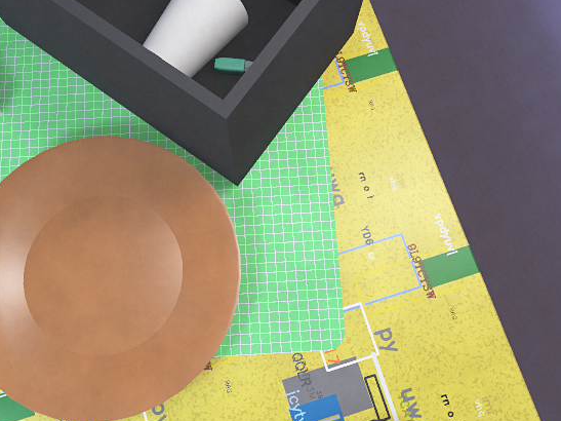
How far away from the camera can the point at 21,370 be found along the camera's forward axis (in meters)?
0.479

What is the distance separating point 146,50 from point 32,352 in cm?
28.8

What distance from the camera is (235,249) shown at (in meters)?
0.503

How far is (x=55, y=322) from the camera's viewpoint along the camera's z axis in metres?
0.498

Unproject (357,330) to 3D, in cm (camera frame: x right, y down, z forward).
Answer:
(6.9, 10.8, 51.0)

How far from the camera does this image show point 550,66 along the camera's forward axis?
0.773m

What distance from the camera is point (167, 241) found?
0.518 meters

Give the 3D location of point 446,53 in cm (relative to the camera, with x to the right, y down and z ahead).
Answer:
(30.7, -29.0, 104.9)

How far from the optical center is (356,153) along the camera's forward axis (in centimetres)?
54.7

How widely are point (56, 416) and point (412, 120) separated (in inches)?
16.64

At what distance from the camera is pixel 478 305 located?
1.700 ft

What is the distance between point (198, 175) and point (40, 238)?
0.160m

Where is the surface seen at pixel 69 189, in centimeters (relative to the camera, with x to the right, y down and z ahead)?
(-20.1, -2.0, 52.2)

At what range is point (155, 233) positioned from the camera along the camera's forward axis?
0.519m

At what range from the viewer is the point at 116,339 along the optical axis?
497 millimetres
